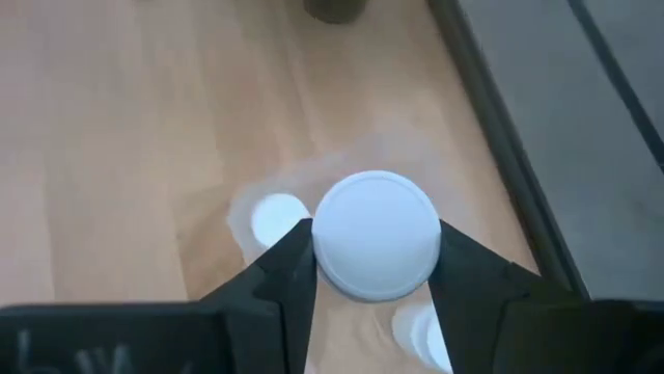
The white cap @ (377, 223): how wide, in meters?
Something like 0.03 m.
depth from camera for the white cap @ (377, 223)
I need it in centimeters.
Roughly 9 cm.
